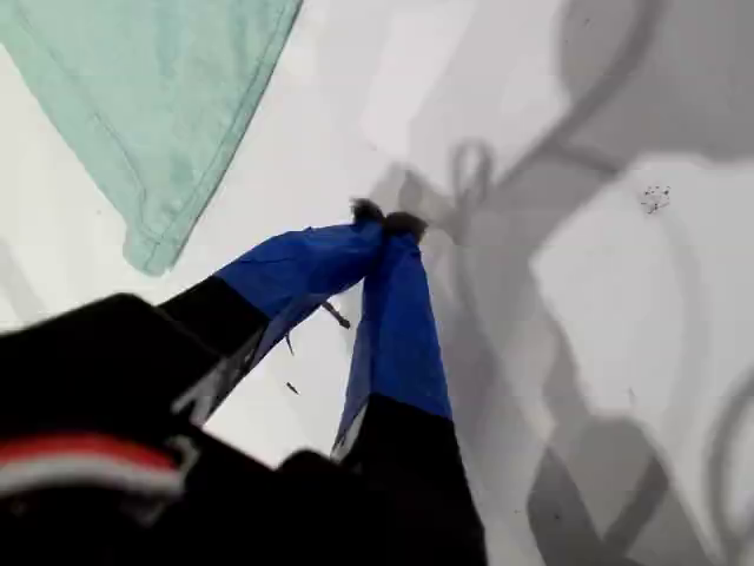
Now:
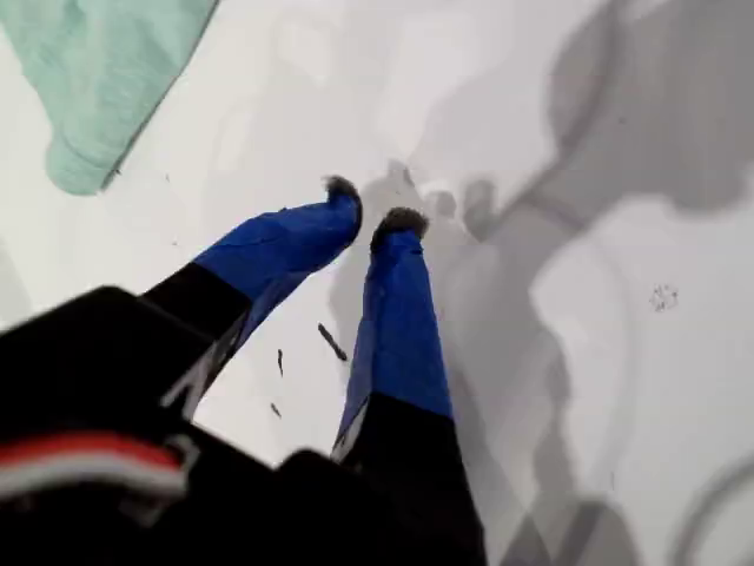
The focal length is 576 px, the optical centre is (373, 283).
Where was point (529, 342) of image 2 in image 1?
[523, 270]
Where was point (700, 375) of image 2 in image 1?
[705, 273]
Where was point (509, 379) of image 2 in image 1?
[509, 312]
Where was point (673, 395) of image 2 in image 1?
[679, 300]
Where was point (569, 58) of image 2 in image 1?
out of view
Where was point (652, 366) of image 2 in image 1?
[653, 272]
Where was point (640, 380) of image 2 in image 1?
[642, 290]
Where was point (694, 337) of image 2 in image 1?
[693, 234]
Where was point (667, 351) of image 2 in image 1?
[667, 254]
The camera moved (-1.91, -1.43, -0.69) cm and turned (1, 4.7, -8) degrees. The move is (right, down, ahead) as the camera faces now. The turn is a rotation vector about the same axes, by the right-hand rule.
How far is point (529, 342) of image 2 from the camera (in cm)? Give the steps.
Match in image 1: (523, 270)
Lens distortion: small
With the camera's turn undone = (523, 270) rotated by (-1, -4.7, 8) degrees = (473, 298)
Disparity in x = 473 - 529 = -56 px
Pixels from centre = 473 - 373 = 100 px
Depth = (focal length × move right - pixels from centre × move ahead) / disparity = (576 × (-1.91) - 100 × (-0.69)) / (-56) = (-1100.16 - (-69)) / (-56) = -1031.16 / (-56) = 18.4 cm
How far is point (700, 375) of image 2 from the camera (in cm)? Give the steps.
Match in image 1: (705, 273)
Lens distortion: small
With the camera's turn undone = (705, 273) rotated by (-1, -4.7, 8) degrees = (643, 324)
Disparity in x = 643 - 700 = -57 px
Pixels from centre = 643 - 373 = 270 px
Depth = (focal length × move right - pixels from centre × move ahead) / disparity = (576 × (-1.91) - 270 × (-0.69)) / (-57) = (-1100.16 - (-186.3)) / (-57) = -913.86 / (-57) = 16.0 cm
